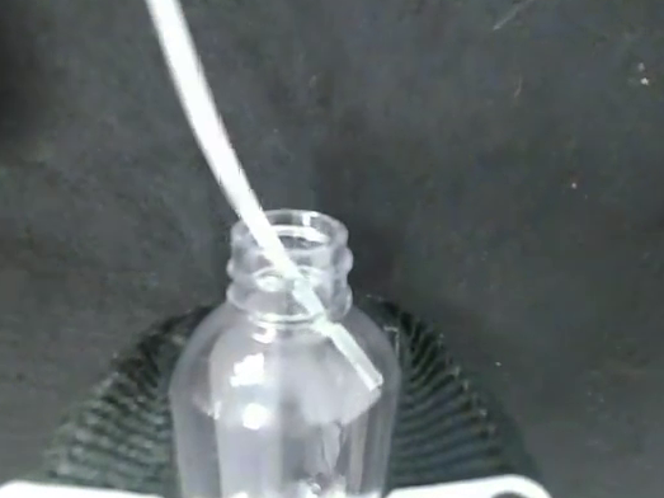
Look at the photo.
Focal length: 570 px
Q1. does the camera sit more than 16 centimeters from the surface at (405, 104)
(yes/no)
A1. No

Q2. Where along the depth axis is the surface at (4, 100), counting from the camera? (Unit: centimeters) Digits only.
A2. 10.5

Q3. what depth is the surface at (76, 137) at
(Unit: centimeters) Digits only.
A3. 10.8

Q4. What's the distance from my viewpoint to the surface at (648, 252)? (Unit: centimeters) Digits only.
A4. 12.6

Q5. how far away is the surface at (626, 59) from the surface at (648, 252)
(Unit: centimeters) Digits only.
A5. 4.2

Q6. Need depth of the surface at (29, 316) from the camera. (Unit: centimeters) Digits only.
A6. 12.2

Q7. Tell me the distance between the camera and the surface at (102, 60). (Unit: centimeters) Digits only.
A7. 10.3

Q8. Checking: how far is the surface at (626, 59) from my camera right now? (Unit: centimeters) Digits only.
A8. 10.9

